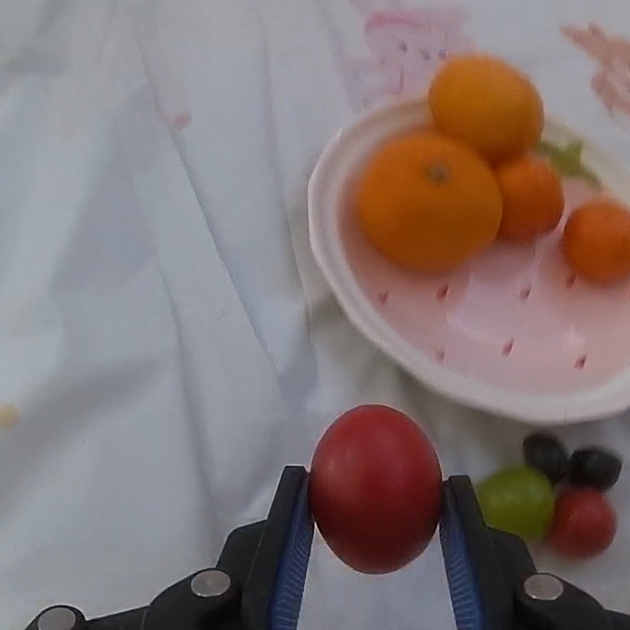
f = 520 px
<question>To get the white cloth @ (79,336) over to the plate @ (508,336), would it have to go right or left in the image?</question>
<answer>Right</answer>
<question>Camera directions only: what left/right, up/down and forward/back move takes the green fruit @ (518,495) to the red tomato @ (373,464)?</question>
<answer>54 millimeters left; 29 millimeters up; 75 millimeters back</answer>
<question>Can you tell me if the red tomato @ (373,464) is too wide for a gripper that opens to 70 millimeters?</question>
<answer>No</answer>
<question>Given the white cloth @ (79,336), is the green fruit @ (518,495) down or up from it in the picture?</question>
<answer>Down</answer>
